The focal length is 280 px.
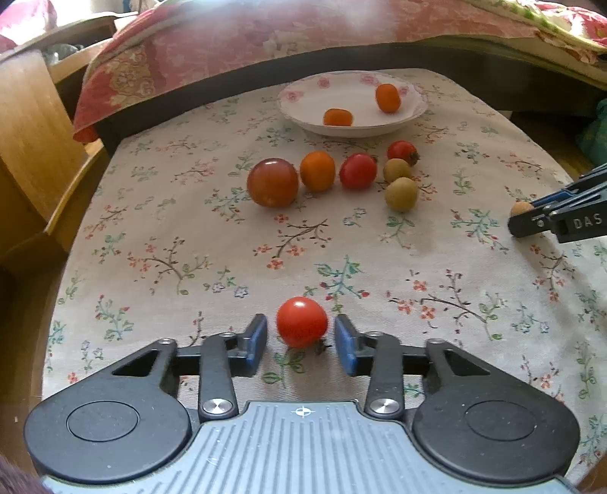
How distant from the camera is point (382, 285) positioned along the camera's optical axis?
184 mm

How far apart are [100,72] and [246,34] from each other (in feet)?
0.831

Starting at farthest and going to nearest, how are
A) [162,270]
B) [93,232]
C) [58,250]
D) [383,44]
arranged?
[58,250]
[383,44]
[93,232]
[162,270]

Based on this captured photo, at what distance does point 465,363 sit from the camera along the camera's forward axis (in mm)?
78

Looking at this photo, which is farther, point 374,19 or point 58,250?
point 58,250

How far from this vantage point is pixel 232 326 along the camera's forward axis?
17.6 cm

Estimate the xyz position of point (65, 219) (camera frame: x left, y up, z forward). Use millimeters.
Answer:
(697, 110, 610)

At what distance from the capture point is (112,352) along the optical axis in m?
0.167

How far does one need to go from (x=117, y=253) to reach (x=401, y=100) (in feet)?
1.212

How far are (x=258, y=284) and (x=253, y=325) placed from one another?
0.067 metres

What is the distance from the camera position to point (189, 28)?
1.032ft

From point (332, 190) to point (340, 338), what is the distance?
15.4 cm

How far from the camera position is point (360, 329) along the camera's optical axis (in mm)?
167

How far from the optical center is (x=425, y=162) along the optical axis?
25.5 cm

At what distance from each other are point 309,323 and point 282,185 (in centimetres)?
12.0

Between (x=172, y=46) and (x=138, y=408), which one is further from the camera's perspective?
(x=172, y=46)

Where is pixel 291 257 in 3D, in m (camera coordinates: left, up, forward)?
(0.008, 0.000, 0.206)

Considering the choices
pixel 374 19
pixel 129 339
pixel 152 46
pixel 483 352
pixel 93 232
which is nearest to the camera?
pixel 483 352

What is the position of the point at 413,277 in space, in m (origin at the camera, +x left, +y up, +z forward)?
(-0.076, -0.014, 0.184)

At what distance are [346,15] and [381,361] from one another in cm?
50.3

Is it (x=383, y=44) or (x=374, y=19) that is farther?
(x=383, y=44)

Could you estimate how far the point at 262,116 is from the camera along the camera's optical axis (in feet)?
1.151

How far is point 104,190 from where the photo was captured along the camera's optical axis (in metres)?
0.299
